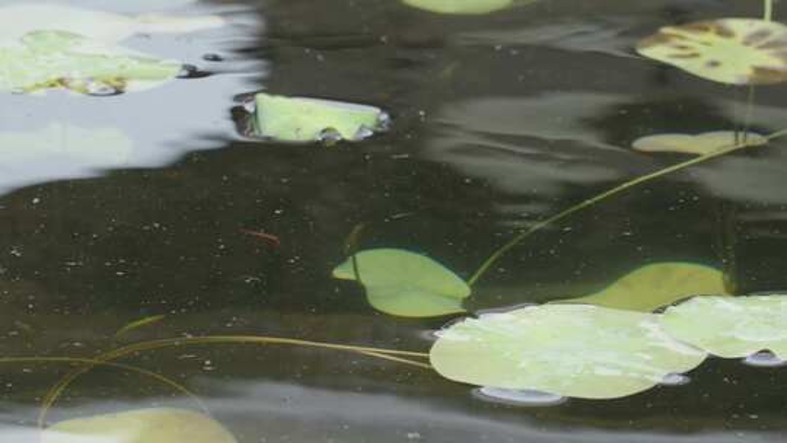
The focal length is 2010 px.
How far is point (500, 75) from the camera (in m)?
1.104
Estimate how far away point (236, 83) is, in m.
1.093
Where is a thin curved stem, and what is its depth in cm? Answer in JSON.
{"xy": [219, 338], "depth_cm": 87.1}
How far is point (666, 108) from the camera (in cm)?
107.1
